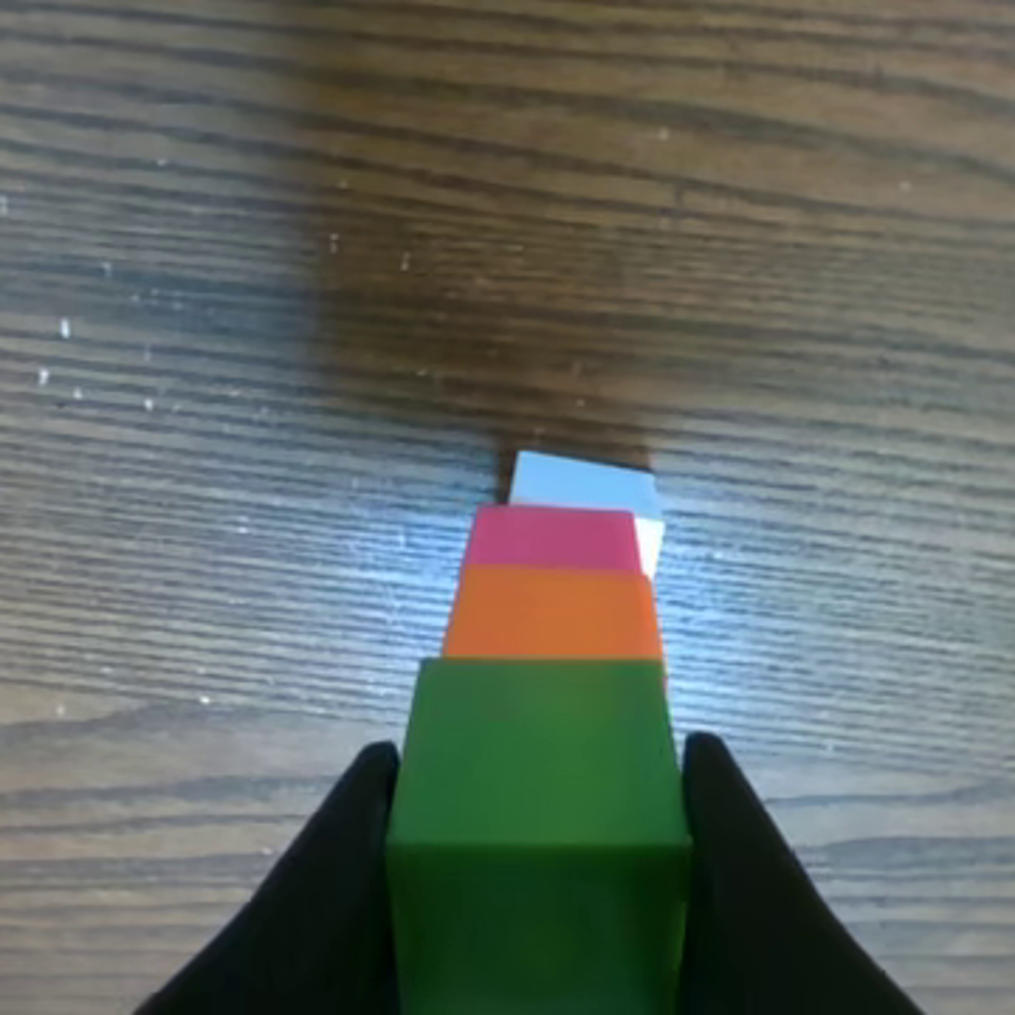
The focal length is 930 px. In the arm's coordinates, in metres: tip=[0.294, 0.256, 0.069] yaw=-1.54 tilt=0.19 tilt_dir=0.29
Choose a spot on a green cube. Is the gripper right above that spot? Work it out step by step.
Green cube: pixel (542, 864)
Spot straight below the gripper: (520, 801)
Gap right in the picture ~ 0.003 m
Gap up in the picture ~ 0.007 m (measured in the arm's xy plane; from this camera angle, the point appears below the landing spot)
Picture right, in the arm's axes = (cos(yaw), sin(yaw)) = (cos(-1.54), sin(-1.54)) = (0.031, -1.000)
Picture up, in the arm's axes = (-sin(yaw), cos(yaw)) = (1.000, 0.031)
Move = gap right * picture right + gap up * picture up = 0.003 * (0.031, -1.000) + 0.007 * (1.000, 0.031) = (0.007, -0.003) m
New position = tip + move = (0.294, 0.256) + (0.007, -0.003) = (0.301, 0.253) m
Length of the move = sqrt(0.007**2 + (-0.003)**2) = 0.008 m
Lined up (within 0.02 m)? 0.008 < 0.02, so yes
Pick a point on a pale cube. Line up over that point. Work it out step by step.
Pale cube: pixel (582, 483)
Spot straight below the gripper: (520, 801)
Gap right in the picture ~ 0.006 m
Gap up in the picture ~ 0.014 m
Picture right, in the arm's axes = (cos(yaw), sin(yaw)) = (cos(-1.54), sin(-1.54)) = (0.031, -1.000)
Picture up, in the arm's axes = (-sin(yaw), cos(yaw)) = (1.000, 0.031)
Move = gap right * picture right + gap up * picture up = 0.006 * (0.031, -1.000) + 0.014 * (1.000, 0.031) = (0.014, -0.006) m
New position = tip + move = (0.294, 0.256) + (0.014, -0.006) = (0.308, 0.250) m
Length of the move = sqrt(0.014**2 + (-0.006)**2) = 0.015 m
Lined up before the move (within 0.02 m)? 0.015 < 0.02, so yes
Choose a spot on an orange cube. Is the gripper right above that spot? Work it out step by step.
Orange cube: pixel (556, 613)
Spot straight below the gripper: (520, 801)
Gap right in the picture ~ 0.003 m
Gap up in the picture ~ 0.014 m
Picture right, in the arm's axes = (cos(yaw), sin(yaw)) = (cos(-1.54), sin(-1.54)) = (0.031, -1.000)
Picture up, in the arm's axes = (-sin(yaw), cos(yaw)) = (1.000, 0.031)
Move = gap right * picture right + gap up * picture up = 0.003 * (0.031, -1.000) + 0.014 * (1.000, 0.031) = (0.014, -0.003) m
New position = tip + move = (0.294, 0.256) + (0.014, -0.003) = (0.308, 0.253) m
Length of the move = sqrt(0.014**2 + (-0.003)**2) = 0.014 m
Lined up (within 0.02 m)? 0.014 < 0.02, so yes
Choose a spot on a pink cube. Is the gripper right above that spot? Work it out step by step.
Pink cube: pixel (565, 537)
Spot straight below the gripper: (520, 801)
Gap right in the picture ~ 0.003 m
Gap up in the picture ~ 0.016 m
Picture right, in the arm's axes = (cos(yaw), sin(yaw)) = (cos(-1.54), sin(-1.54)) = (0.031, -1.000)
Picture up, in the arm's axes = (-sin(yaw), cos(yaw)) = (1.000, 0.031)
Move = gap right * picture right + gap up * picture up = 0.003 * (0.031, -1.000) + 0.016 * (1.000, 0.031) = (0.016, -0.003) m
New position = tip + move = (0.294, 0.256) + (0.016, -0.003) = (0.310, 0.253) m
Length of the move = sqrt(0.016**2 + (-0.003)**2) = 0.016 m
Lined up (within 0.02 m)? 0.016 < 0.02, so yes
